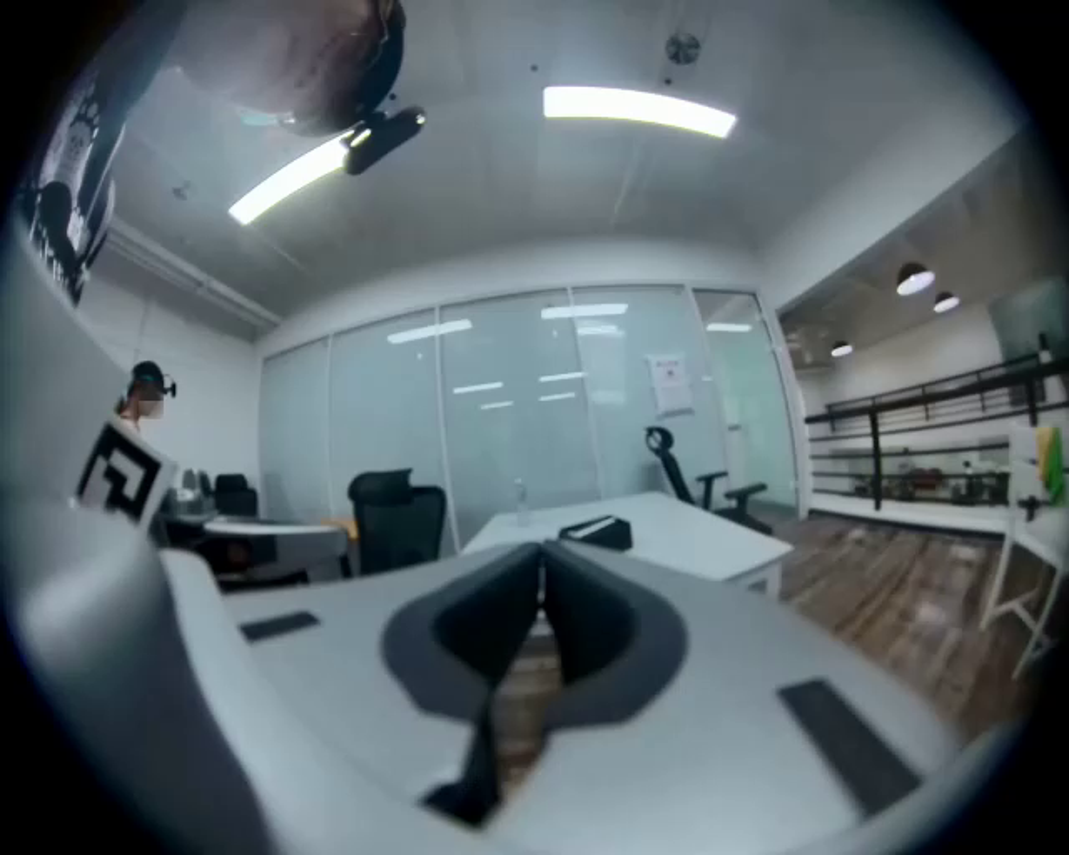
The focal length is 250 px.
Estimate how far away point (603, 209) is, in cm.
202.1
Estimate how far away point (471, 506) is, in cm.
172.3
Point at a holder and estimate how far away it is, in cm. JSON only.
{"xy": [598, 535], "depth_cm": 71.7}
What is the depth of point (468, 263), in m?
2.02
